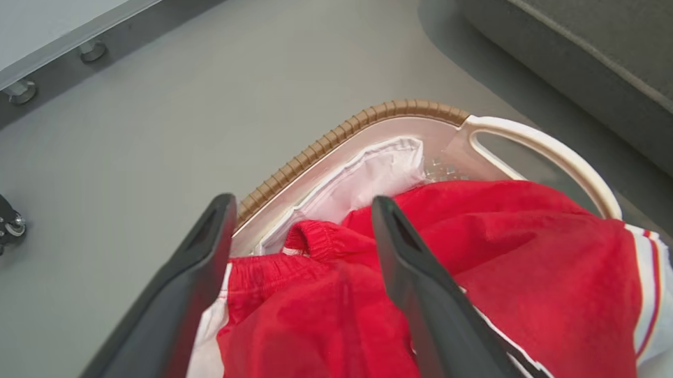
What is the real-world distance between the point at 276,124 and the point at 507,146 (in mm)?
269

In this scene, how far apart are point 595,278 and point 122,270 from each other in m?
0.380

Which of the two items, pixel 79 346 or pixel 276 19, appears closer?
pixel 79 346

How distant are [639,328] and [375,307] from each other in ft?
0.423

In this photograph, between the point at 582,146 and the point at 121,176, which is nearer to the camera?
the point at 121,176

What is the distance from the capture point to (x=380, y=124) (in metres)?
0.252

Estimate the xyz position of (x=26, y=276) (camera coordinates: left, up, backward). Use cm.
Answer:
(32.4, -9.3, -31.4)

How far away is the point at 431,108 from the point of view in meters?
0.247

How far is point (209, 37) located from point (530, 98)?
0.426 m

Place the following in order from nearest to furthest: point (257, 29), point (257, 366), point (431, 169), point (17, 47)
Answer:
point (257, 366) < point (431, 169) < point (17, 47) < point (257, 29)

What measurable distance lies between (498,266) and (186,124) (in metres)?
0.360

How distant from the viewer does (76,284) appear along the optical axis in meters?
0.316

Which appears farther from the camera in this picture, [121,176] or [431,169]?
[121,176]

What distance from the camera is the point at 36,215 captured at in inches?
13.37

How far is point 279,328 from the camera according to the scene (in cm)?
16.8

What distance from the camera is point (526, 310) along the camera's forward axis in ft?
0.587

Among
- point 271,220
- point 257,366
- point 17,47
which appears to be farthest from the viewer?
point 17,47

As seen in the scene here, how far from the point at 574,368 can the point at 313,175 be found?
175 mm

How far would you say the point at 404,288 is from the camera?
0.086 metres

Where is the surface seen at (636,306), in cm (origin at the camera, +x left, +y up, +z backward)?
(-14.9, -5.9, -18.2)

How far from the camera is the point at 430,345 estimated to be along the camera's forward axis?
0.233ft

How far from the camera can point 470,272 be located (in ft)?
0.651

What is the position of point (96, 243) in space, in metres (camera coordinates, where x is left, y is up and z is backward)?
(0.255, -0.058, -0.334)
